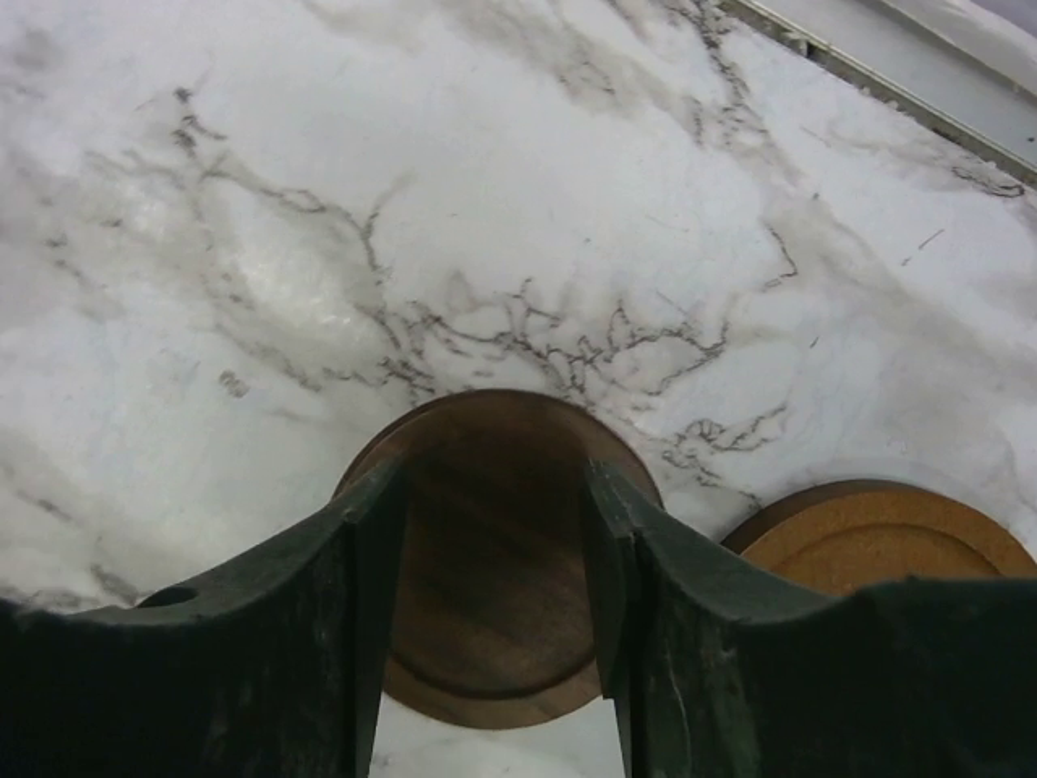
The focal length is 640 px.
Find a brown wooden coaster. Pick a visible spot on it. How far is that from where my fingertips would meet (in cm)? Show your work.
Where the fingertips would meet: pixel (492, 470), depth ≈ 14.9 cm
Brown wooden coaster: pixel (491, 652), depth ≈ 16.5 cm
Ahead = object depth − fingertip depth = 16.5 − 14.9 = 1.6 cm
Right of the fingertips ≈ -0.1 cm
Down from the fingertips ≈ 4.9 cm
Total distance = √(ahead² + right² + down²) = √(1.6² + (-0.1)² + 4.9²) = 5.2 cm
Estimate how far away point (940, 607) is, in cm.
3.4
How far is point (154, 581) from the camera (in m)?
0.162
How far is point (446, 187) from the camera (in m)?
0.158
